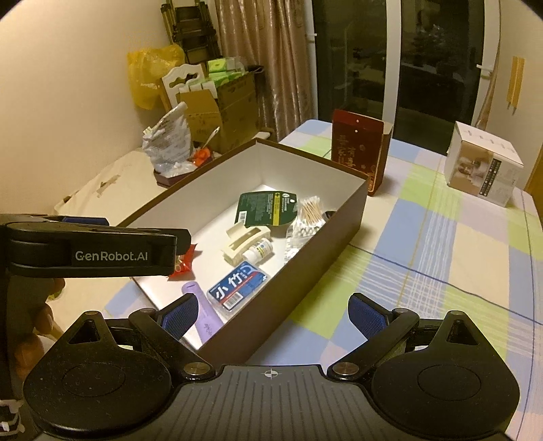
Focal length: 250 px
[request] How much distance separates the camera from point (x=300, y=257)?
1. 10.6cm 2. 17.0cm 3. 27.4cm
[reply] 3.
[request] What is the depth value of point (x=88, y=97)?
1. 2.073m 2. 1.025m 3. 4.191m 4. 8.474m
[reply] 2.
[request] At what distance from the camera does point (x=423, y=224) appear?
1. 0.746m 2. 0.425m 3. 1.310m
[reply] 2.
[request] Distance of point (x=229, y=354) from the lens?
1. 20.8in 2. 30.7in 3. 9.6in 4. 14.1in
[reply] 3.
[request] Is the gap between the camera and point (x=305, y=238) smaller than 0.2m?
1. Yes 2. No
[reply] 2.
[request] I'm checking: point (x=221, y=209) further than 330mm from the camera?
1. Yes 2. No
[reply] 1.
